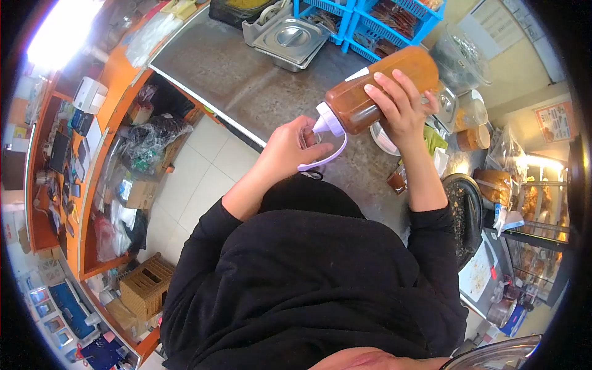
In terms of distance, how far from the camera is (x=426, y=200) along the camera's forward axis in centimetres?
27.6

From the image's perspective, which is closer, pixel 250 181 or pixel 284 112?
pixel 250 181

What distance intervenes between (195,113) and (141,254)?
1384mm

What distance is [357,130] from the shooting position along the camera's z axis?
0.903 feet

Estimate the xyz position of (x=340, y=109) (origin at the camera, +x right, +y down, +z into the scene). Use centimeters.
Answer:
(7.0, -10.6, 25.1)

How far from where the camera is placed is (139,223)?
1.205 meters

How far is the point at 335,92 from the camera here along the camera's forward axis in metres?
0.251

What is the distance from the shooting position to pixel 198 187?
1.385 m

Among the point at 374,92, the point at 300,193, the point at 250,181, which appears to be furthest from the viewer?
the point at 300,193

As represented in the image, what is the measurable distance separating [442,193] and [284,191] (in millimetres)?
399

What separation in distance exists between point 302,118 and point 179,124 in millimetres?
1157

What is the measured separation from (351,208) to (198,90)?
0.610 metres

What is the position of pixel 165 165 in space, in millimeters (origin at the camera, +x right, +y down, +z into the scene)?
(-973, -137, 1229)

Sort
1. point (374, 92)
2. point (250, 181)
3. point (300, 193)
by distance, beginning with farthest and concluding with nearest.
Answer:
point (300, 193), point (250, 181), point (374, 92)

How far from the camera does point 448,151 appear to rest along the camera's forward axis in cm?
52.5

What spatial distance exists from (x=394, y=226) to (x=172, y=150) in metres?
1.431

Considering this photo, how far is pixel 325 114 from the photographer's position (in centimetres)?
26.6

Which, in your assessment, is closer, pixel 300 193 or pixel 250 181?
pixel 250 181

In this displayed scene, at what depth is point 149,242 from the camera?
1.333 meters

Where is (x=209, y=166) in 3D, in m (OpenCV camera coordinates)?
(-0.638, -0.135, 1.372)

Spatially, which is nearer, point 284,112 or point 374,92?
point 374,92

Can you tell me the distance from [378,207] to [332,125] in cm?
36.0

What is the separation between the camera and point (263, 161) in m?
0.294
